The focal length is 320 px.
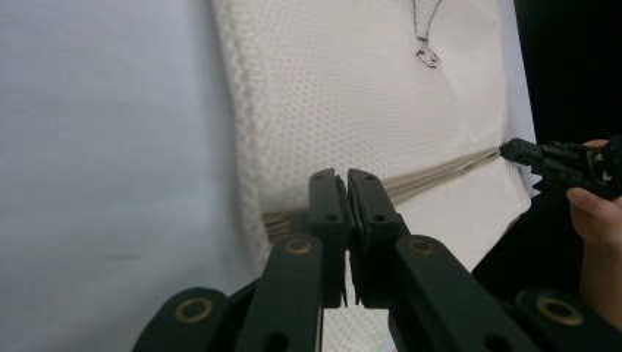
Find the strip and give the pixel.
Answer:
(440, 172)

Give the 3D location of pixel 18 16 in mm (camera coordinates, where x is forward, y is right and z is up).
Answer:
(88, -81, 44)

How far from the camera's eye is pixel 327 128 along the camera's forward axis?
17.1cm

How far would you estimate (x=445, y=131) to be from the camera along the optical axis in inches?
11.00

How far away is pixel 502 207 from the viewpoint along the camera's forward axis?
0.356 metres

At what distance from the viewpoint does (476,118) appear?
13.26 inches

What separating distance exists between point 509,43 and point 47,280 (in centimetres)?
60.5

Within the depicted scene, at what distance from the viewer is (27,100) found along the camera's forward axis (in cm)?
8.9

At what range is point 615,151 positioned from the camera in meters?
0.346

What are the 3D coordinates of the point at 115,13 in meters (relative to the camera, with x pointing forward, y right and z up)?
(0.105, -0.065, 0.054)

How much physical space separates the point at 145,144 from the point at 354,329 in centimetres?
12.3

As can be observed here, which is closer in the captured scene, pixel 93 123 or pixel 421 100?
pixel 93 123

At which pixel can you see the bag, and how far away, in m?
(352, 94), 0.192 m

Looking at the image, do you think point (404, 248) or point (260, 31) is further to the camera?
point (260, 31)

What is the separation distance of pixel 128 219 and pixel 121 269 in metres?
0.016

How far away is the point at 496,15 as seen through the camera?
41.7 centimetres

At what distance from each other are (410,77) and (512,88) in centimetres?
33.8

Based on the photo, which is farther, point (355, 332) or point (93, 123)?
point (355, 332)

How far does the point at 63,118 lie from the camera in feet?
0.309
